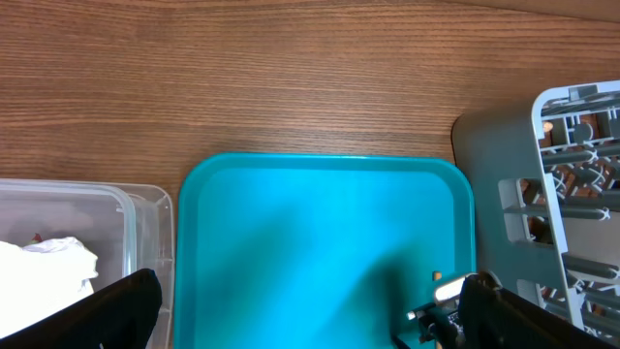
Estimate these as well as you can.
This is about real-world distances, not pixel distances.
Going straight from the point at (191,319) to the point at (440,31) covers 40.7 centimeters.
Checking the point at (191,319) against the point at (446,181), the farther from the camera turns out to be the point at (446,181).
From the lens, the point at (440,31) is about 36.5 centimeters away.
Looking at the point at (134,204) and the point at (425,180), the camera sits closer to the point at (134,204).
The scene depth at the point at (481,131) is 31.6 centimeters.
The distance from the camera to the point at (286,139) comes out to 32.6 centimeters.
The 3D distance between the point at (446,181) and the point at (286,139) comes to 18.1 centimeters.
